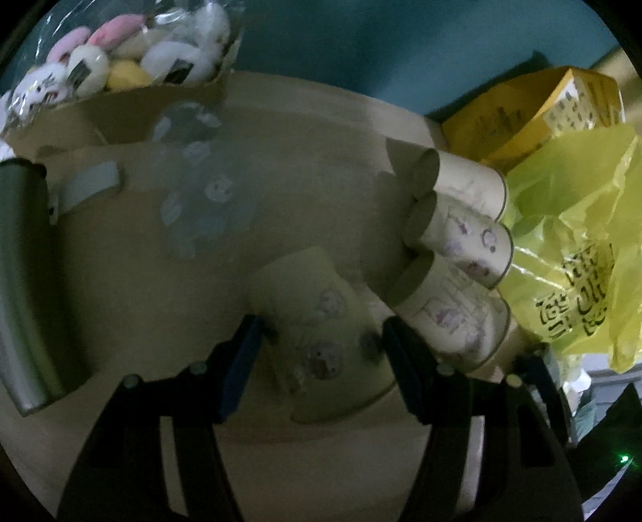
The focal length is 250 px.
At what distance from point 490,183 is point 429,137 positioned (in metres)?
0.12

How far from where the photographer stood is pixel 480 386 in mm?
67

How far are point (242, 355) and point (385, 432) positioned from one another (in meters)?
0.15

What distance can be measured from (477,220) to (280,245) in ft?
0.49

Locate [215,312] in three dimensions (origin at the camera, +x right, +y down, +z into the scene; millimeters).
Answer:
(-66, 33, 146)

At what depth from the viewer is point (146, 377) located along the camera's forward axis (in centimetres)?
11.9

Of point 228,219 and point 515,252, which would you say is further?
point 515,252

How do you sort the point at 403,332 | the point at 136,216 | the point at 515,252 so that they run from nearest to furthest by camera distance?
1. the point at 403,332
2. the point at 136,216
3. the point at 515,252

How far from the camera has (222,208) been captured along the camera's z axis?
163 millimetres

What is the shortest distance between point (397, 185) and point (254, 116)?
148 millimetres

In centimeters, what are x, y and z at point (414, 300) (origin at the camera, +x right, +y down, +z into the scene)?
(6.0, 2.5, 14.5)

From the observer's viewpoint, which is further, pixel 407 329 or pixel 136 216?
pixel 136 216

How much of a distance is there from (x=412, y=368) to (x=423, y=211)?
5.28 inches

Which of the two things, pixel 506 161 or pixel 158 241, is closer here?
pixel 158 241

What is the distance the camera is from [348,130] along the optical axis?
8.62 inches

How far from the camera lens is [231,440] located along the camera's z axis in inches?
4.96

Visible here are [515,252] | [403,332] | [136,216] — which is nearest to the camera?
[403,332]

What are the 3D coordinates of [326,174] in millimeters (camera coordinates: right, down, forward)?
(6, -72, 197)

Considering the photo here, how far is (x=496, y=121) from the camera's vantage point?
190 millimetres

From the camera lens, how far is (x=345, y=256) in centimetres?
18.3

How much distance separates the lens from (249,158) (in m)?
0.18

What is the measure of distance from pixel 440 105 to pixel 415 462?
15.74 inches

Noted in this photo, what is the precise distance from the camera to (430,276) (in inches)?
5.63
